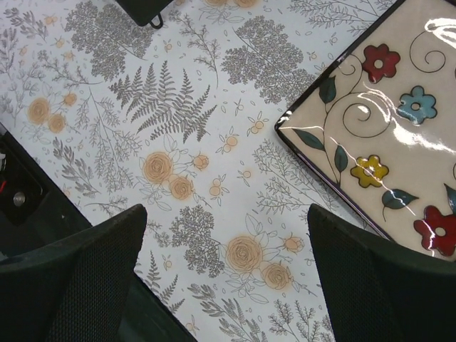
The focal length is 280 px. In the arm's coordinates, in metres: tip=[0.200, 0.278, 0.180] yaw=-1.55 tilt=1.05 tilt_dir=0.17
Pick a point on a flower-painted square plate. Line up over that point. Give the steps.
Flower-painted square plate: at (372, 126)
Spot straight below the gripper: (265, 214)
Offset right in the picture ≈ 0.113 m
Offset up in the picture ≈ 0.088 m
Picture right, in the arm's axes = (cos(yaw), sin(yaw)) = (cos(-1.55), sin(-1.55)) = (0.021, -1.000)
Picture up, in the arm's axes = (-sin(yaw), cos(yaw)) = (1.000, 0.021)
Move = offset right × picture right + offset up × picture up = 0.113 × (0.021, -1.000) + 0.088 × (1.000, 0.021) = (0.090, -0.111) m
Goal = tip + move = (0.200, 0.278) + (0.090, -0.111) = (0.290, 0.167) m
Distance to move = √(0.090² + (-0.111)²) = 0.143 m
Lined up before the move (within 0.02 m)? 0.143 ≥ 0.02, so no
